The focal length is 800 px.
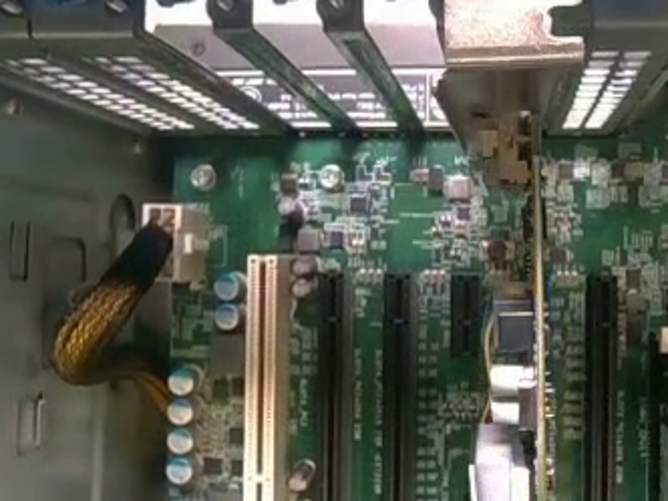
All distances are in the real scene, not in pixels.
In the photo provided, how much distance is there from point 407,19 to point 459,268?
0.114 m

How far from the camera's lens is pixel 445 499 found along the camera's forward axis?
24.1 cm

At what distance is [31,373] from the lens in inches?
8.05

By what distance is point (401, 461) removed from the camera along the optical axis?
0.797ft

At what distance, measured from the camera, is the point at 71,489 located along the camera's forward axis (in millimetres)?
223

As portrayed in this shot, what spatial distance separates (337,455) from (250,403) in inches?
1.20

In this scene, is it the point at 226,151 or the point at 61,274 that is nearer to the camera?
the point at 61,274

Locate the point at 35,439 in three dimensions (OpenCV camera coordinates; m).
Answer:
(-0.073, 0.047, 0.207)

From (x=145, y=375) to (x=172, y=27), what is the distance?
0.132m

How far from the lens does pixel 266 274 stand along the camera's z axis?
24.2cm

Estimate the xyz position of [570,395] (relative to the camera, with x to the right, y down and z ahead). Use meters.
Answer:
(0.072, 0.044, 0.234)

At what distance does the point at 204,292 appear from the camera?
0.259 metres

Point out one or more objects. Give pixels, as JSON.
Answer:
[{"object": "gpu", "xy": [506, 351]}]

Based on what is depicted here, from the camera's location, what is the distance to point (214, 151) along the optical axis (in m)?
0.260

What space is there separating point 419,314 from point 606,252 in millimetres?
61

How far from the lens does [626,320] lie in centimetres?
23.2

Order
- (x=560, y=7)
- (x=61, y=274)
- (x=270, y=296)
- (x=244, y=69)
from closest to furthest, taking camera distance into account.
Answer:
(x=560, y=7) → (x=244, y=69) → (x=61, y=274) → (x=270, y=296)

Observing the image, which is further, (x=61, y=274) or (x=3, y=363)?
(x=61, y=274)
